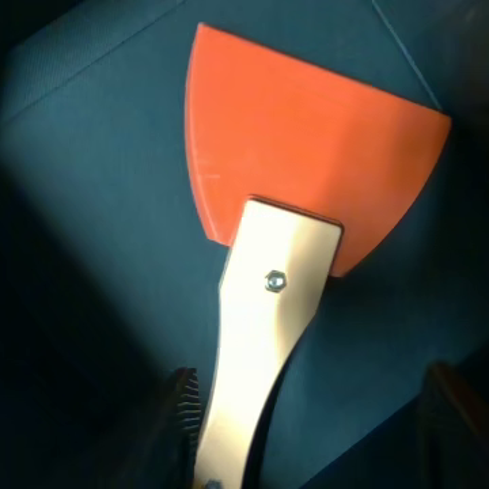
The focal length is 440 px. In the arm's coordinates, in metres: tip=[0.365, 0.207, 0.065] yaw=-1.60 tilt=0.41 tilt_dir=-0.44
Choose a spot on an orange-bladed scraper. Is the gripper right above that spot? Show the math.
Orange-bladed scraper: pixel (314, 150)
Where the gripper would land: (252, 333)
Error right in the picture ≈ 0.022 m
Error up in the picture ≈ 0.065 m
Picture right, in the arm's axes = (cos(yaw), sin(yaw)) = (cos(-1.60), sin(-1.60)) = (-0.029, -1.000)
Picture up, in the arm's axes = (-sin(yaw), cos(yaw)) = (1.000, -0.029)
Move = error right · picture right + error up · picture up = 0.022 · (-0.029, -1.000) + 0.065 · (1.000, -0.029) = (0.064, -0.024) m
Goal = tip + move = (0.365, 0.207) + (0.064, -0.024) = (0.429, 0.183) m
Length of the move = √(0.064² + (-0.024)²) = 0.068 m
Lined up (within 0.02 m)? 0.068 ≥ 0.02, so no
